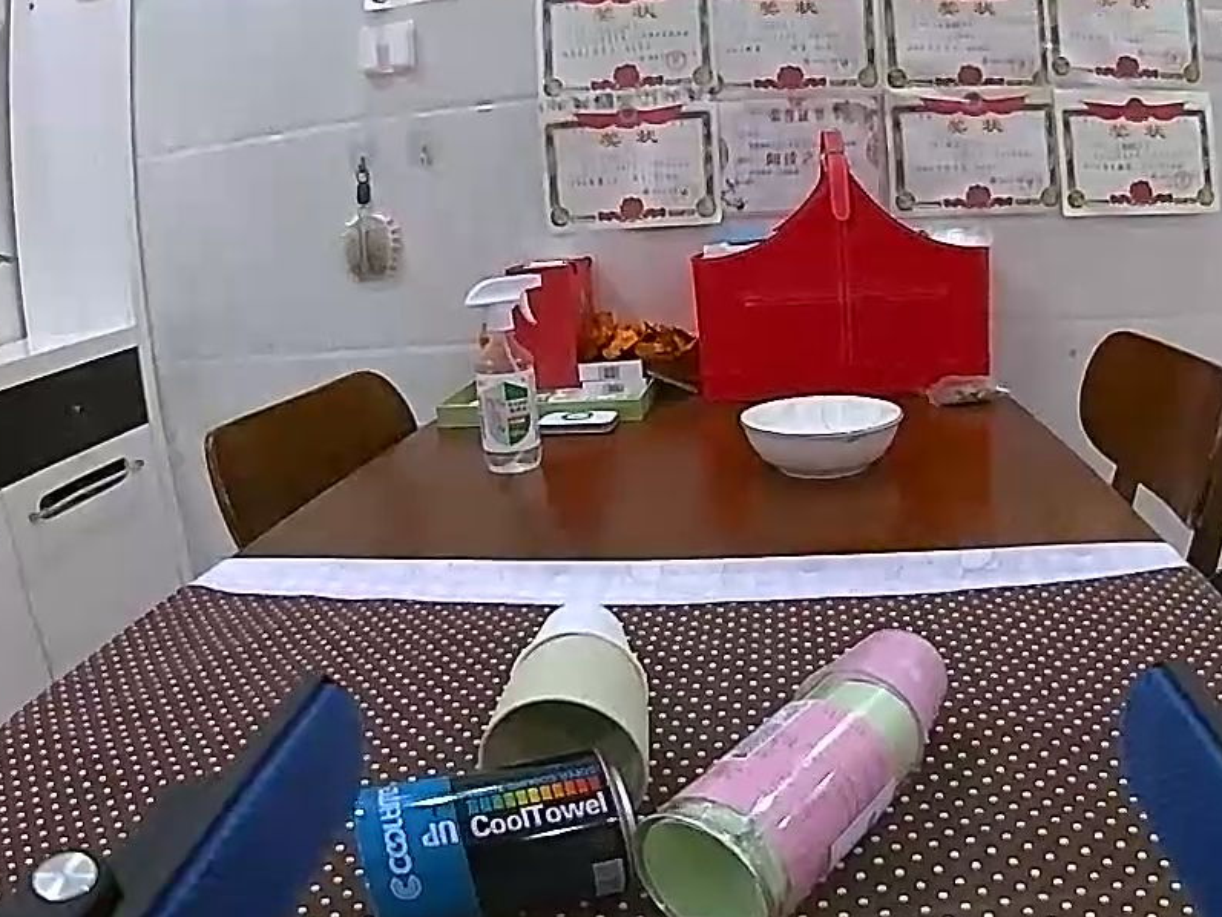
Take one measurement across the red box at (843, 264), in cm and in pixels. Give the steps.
Actual size ≈ 41.4 cm
Opposite edges: (692, 272), (987, 257)
Size in pixels = √((987 − 692)² + (272 − 257)²) = 295 px
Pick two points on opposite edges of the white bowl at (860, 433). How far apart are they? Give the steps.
Actual size ≈ 14.9 cm
Opposite edges: (747, 437), (894, 437)
Size in pixels = 894 − 747 = 147 px
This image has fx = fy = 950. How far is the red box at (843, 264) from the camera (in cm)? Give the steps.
Depth = focal length × actual size ÷ size in pixels = 950 × 41.4 ÷ 295 = 133.3 cm
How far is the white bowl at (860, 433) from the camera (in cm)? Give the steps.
Depth = focal length × actual size ÷ size in pixels = 950 × 14.9 ÷ 147 = 96.3 cm
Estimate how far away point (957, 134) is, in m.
1.43
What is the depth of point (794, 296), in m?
1.30
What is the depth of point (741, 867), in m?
0.35
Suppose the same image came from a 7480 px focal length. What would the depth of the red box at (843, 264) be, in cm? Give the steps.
Depth = focal length × actual size ÷ size in pixels = 7480 × 41.4 ÷ 295 = 1049.7 cm
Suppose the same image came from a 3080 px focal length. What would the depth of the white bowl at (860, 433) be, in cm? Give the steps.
Depth = focal length × actual size ÷ size in pixels = 3080 × 14.9 ÷ 147 = 312.2 cm
